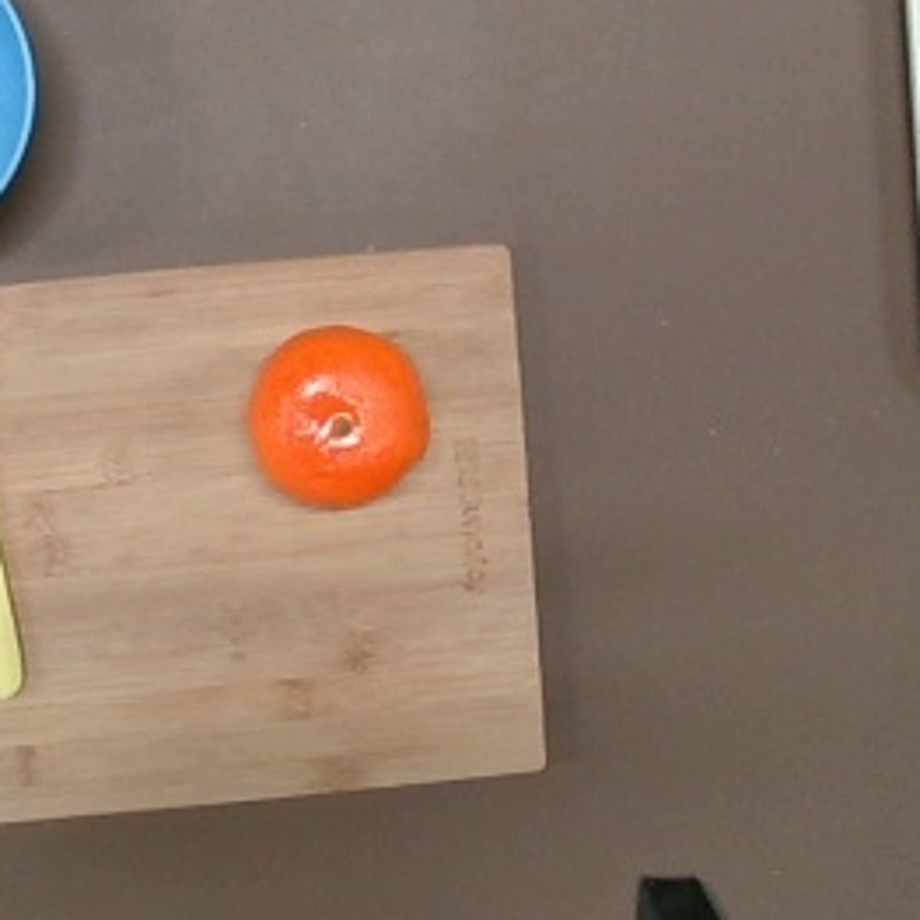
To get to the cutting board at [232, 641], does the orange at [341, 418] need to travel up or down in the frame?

Down.

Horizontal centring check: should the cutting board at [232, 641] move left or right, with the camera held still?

Right.

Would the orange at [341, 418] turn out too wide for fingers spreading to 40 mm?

Yes.

